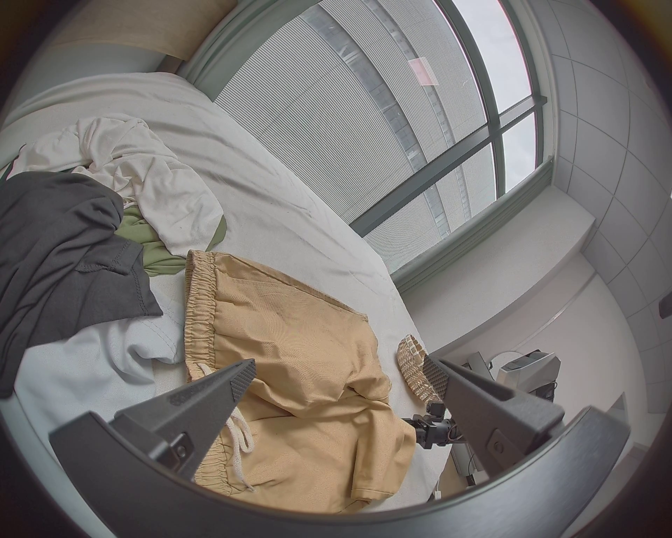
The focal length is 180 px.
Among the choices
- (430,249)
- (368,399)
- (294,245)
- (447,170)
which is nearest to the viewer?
(368,399)

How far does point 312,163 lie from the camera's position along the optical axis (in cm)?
107.7

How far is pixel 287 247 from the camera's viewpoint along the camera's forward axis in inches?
16.93

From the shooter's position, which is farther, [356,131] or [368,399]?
[356,131]

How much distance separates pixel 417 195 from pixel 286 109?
109.6 centimetres

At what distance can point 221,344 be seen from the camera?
0.489 ft

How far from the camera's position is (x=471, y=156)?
3.578ft

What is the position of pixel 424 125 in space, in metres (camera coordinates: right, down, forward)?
(0.647, -1.040, 1.013)

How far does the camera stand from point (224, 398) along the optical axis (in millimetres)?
59

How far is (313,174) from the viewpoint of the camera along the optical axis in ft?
3.70

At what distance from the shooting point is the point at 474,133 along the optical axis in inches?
41.59

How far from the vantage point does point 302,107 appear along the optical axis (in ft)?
2.67

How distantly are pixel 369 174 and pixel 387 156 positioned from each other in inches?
7.56

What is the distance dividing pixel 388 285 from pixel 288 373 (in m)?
1.09

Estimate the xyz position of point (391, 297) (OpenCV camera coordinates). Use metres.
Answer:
(0.326, 0.164, 1.024)

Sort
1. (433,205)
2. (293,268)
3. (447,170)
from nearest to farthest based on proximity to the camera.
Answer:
(293,268) < (447,170) < (433,205)

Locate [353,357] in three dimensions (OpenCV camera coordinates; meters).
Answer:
(0.034, 0.163, 0.316)

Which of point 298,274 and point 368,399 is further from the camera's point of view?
point 298,274

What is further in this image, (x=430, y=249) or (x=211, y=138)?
(x=430, y=249)

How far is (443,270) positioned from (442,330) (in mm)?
683

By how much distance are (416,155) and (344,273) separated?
1203mm

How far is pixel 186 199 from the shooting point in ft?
0.68

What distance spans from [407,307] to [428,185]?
135.7cm
